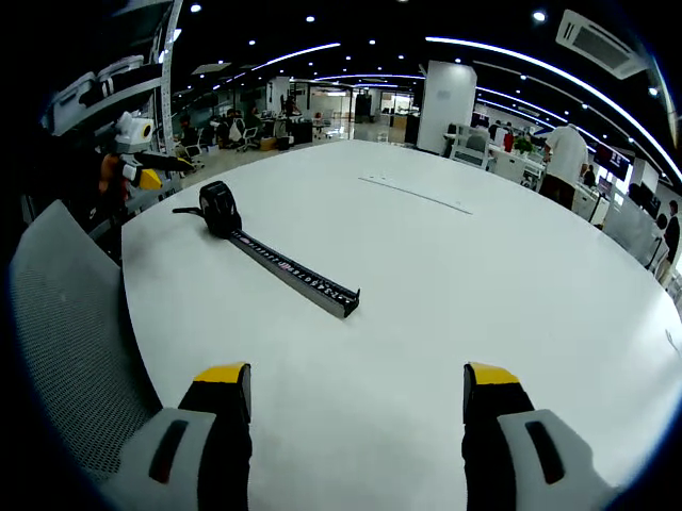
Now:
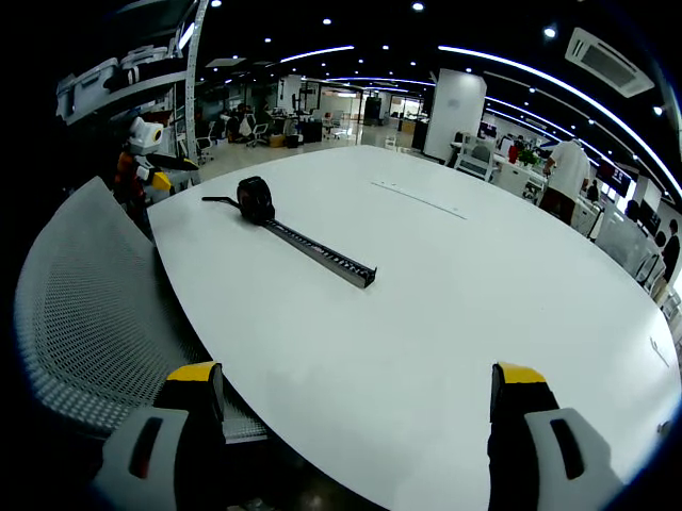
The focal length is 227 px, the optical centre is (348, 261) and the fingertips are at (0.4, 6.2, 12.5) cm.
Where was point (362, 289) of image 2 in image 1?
[342, 319]
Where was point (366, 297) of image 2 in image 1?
[346, 329]
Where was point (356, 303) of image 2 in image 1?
[333, 338]
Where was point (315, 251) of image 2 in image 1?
[284, 269]
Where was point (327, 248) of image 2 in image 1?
[298, 264]
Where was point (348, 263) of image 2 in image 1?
[324, 284]
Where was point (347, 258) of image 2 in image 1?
[322, 277]
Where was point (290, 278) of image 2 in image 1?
[252, 307]
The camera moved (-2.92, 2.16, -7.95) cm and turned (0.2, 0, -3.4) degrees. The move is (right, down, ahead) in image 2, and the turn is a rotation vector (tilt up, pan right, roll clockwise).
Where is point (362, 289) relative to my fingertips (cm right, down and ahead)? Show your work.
In image 1: (342, 319)
Lens distortion: small
With the camera's turn undone = (342, 319) rotated by (-0.2, 0, 3.4) degrees = (339, 319)
Shift in y = 319 − 289 = 30 px
Pixels from centre = 319 − 261 = 58 px
Depth = (focal length × move down − pixels from centre × move ahead) ÷ shift = (227 × 2.16 − 58 × (-7.95)) ÷ 30 = (490.32 − (-461.1)) ÷ 30 = 951.42 ÷ 30 = 31.7 cm
Right of the camera = (x − centre x) × depth ÷ focal length = (362 − 348) × 31.7 ÷ 227 = 2.0 cm
Down from the camera = (y − centre y) × depth ÷ focal length = (289 − 261) × 31.7 ÷ 227 = 3.9 cm
From the fingertips = (right, down, depth) − fingertips = (2.0, 3.9, 31.7) − (0.4, 6.2, 12.5) = (1.6, -2.3, 19.2) cm
Would closing now pinch that exact spot? no
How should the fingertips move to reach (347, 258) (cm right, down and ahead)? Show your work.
In image 1: (322, 277)
Lens distortion: small
With the camera's turn undone = (322, 277) rotated by (-0.2, 0, 3.4) degrees = (321, 276)
Shift in x = 321 − 347 = -26 px
Pixels from centre = 321 − 348 = -27 px
Depth = (focal length × move right − pixels from centre × move ahead) ÷ shift = (227 × (-2.92) − (-27) × (-7.95)) ÷ (-26) = (-662.84 − 214.65) ÷ (-26) = -877.49 ÷ (-26) = 33.7 cm
Right of the camera = (x − centre x) × depth ÷ focal length = (347 − 348) × 33.7 ÷ 227 = -0.1 cm
Down from the camera = (y − centre y) × depth ÷ focal length = (258 − 261) × 33.7 ÷ 227 = -0.4 cm
From the fingertips = (right, down, depth) − fingertips = (-0.1, -0.4, 33.7) − (0.4, 6.2, 12.5) = (-0.5, -6.6, 21.2) cm
Would closing now pinch that exact spot? no
